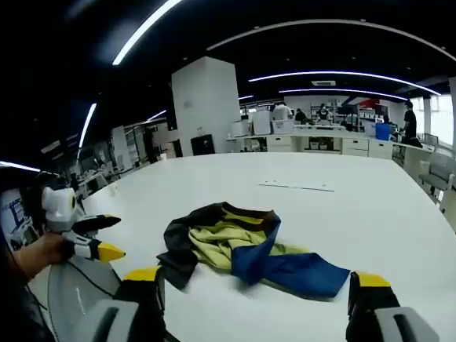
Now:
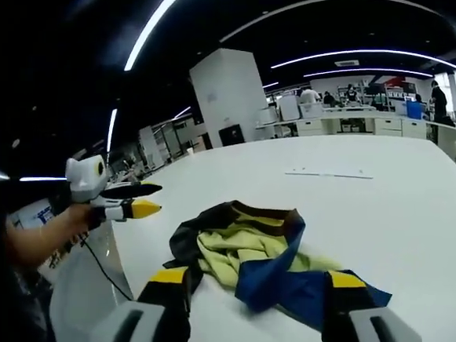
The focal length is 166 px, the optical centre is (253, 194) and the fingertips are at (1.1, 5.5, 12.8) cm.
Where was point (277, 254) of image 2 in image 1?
[259, 243]
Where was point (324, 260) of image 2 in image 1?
[297, 247]
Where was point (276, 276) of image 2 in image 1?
[261, 257]
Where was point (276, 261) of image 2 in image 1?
[261, 246]
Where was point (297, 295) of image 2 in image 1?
[278, 271]
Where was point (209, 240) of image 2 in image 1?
[200, 234]
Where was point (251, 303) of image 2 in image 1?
[245, 277]
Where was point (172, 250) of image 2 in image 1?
[167, 243]
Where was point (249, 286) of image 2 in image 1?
[242, 265]
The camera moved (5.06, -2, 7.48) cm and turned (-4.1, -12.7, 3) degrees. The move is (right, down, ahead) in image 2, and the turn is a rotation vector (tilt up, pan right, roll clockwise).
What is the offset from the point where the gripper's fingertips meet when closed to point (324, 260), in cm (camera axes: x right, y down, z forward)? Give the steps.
In image 1: (297, 247)
Lens distortion: too large to triangulate
Estimated depth ≈ 21.5 cm
Right of the camera ≈ 10.4 cm
Down from the camera ≈ 9.8 cm
From the fingertips = (right, down, depth) − fingertips = (10.4, 9.8, 21.5) − (1.1, 5.5, 12.8) = (9.3, 4.3, 8.7) cm
Is that point where the fingertips would close? no
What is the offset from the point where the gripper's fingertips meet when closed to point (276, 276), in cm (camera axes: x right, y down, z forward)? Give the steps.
In image 1: (261, 257)
Lens distortion: too large to triangulate
Estimated depth ≈ 19.8 cm
Right of the camera ≈ 3.0 cm
Down from the camera ≈ 10.8 cm
From the fingertips = (right, down, depth) − fingertips = (3.0, 10.8, 19.8) − (1.1, 5.5, 12.8) = (1.9, 5.3, 7.0) cm
Is that point where the fingertips would close? no
